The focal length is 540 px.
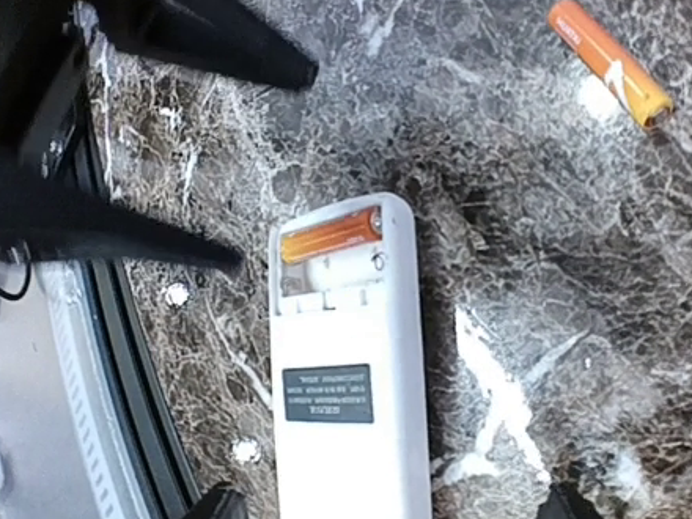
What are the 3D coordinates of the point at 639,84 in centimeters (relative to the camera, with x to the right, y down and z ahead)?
(7.0, -4.2, 11.1)

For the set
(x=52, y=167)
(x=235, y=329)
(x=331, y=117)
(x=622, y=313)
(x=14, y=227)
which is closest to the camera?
(x=14, y=227)

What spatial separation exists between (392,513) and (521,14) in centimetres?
14.9

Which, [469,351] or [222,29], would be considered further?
[469,351]

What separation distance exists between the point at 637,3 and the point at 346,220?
4.17 inches

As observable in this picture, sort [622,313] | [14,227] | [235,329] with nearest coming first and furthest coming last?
[14,227] < [622,313] < [235,329]

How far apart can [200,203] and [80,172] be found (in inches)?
7.61

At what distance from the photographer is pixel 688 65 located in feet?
0.362

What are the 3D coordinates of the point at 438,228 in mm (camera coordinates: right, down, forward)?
(27, -9, 159)

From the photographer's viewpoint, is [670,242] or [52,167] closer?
[670,242]

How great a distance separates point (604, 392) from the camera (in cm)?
11.9

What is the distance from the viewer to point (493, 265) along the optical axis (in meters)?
0.145

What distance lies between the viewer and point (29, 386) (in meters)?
0.429

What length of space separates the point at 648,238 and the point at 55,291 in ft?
1.334

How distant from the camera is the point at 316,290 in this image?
0.168 metres

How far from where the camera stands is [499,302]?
14.2cm

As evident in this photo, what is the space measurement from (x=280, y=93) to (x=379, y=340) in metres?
0.122

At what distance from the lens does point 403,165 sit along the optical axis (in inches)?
6.70

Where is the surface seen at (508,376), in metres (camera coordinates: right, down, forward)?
(0.043, 0.032, 0.138)

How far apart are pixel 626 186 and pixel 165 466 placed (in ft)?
0.794

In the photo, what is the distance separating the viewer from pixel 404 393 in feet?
0.464

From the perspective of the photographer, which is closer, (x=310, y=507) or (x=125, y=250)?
(x=125, y=250)

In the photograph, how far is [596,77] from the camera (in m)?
0.128
